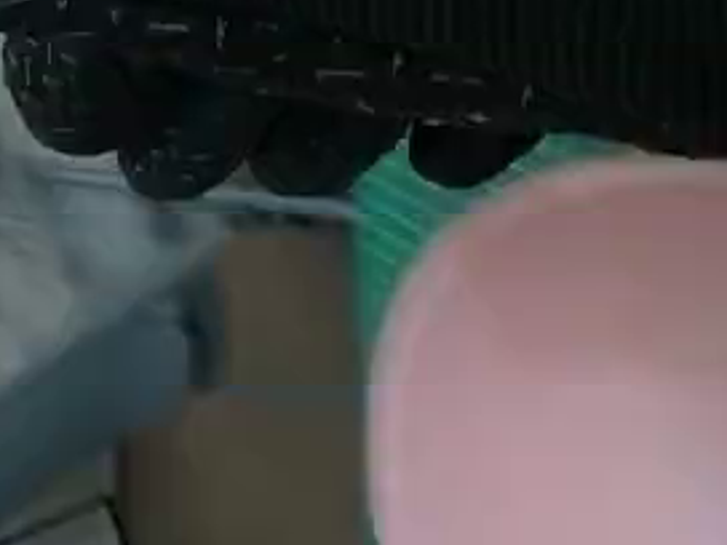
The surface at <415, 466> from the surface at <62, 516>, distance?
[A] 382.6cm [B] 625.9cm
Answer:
A
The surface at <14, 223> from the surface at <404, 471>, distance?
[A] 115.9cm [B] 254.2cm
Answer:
A
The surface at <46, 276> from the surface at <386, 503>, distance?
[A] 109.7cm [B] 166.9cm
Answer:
A
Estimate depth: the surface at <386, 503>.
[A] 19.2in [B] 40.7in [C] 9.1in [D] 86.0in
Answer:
C
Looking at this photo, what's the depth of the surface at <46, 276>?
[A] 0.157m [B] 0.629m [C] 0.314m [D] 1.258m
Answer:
D
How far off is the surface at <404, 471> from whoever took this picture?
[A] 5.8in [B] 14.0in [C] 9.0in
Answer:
C
